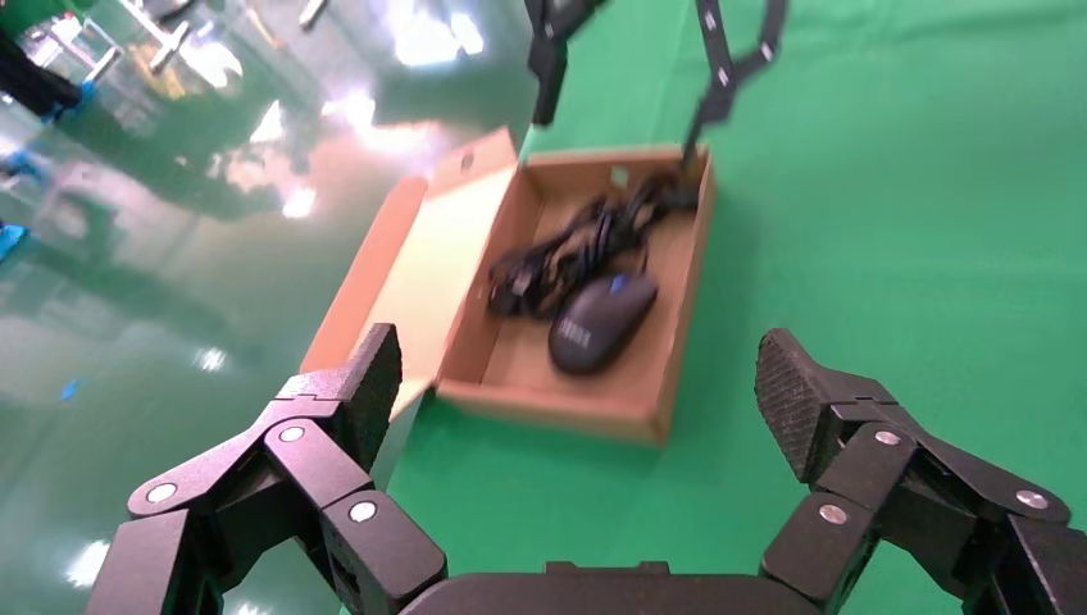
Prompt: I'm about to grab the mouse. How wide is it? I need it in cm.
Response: 6.0

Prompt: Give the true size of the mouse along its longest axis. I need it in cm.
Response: 10.2

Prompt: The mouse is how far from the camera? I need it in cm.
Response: 44.6

